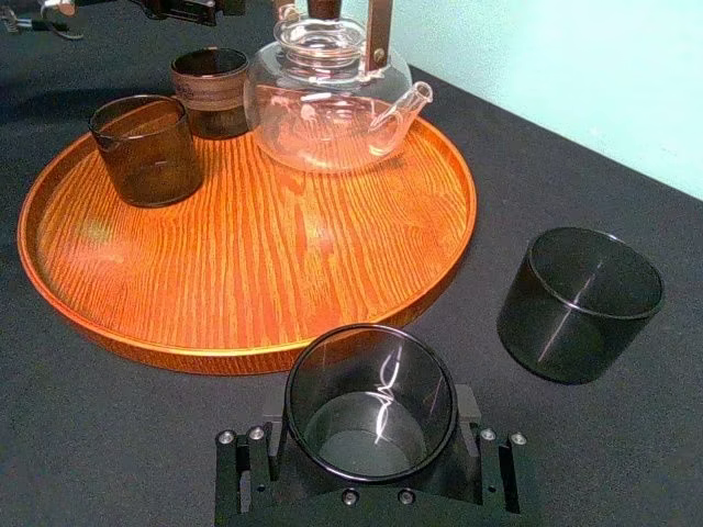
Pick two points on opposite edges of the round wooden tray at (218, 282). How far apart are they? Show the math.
Real size ≈ 28.3 cm
Opposite edges: (22, 260), (468, 241)
Apparent size = √((468 - 22)² + (260 - 241)²) = 446 px
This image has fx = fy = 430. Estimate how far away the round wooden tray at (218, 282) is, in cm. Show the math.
Distance = focal length · real size / apparent size = 430 · 28.3 / 446 = 27.3 cm
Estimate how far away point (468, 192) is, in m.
0.328
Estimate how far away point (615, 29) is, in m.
0.352
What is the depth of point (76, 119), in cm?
42.9
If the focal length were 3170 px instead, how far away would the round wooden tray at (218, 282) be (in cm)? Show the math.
Distance = focal length · real size / apparent size = 3170 · 28.3 / 446 = 201.1 cm
